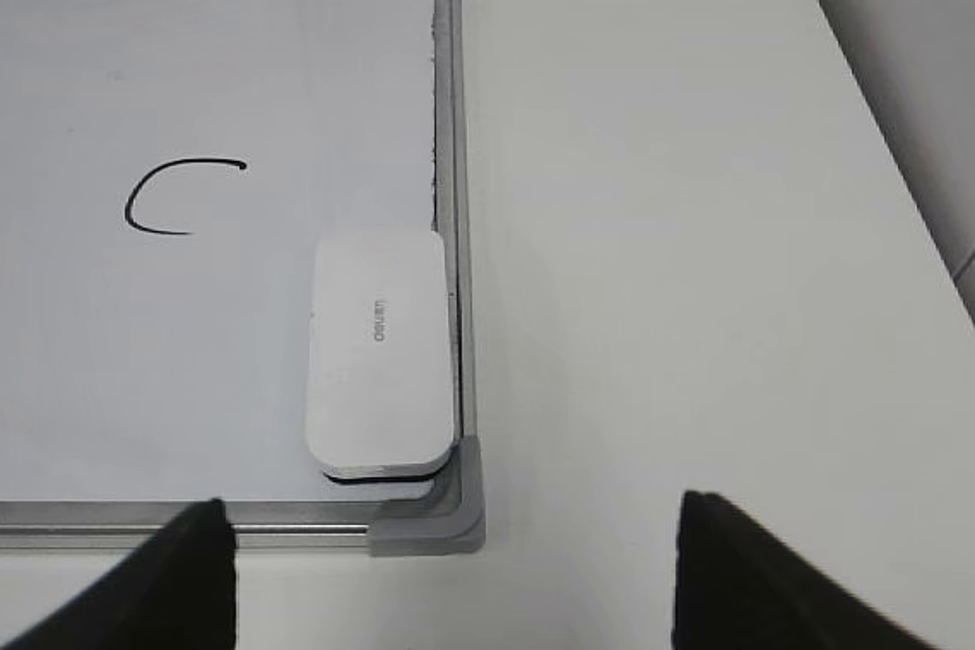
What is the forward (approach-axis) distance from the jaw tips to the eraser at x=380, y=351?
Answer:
0.221 metres.
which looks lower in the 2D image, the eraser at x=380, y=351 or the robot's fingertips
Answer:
The robot's fingertips.
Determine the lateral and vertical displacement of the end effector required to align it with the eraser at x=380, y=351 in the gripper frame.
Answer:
0.026 metres left, 0.059 metres down.
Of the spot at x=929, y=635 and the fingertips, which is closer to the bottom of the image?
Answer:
The spot at x=929, y=635.
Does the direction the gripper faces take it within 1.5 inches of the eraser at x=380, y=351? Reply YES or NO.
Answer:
NO.
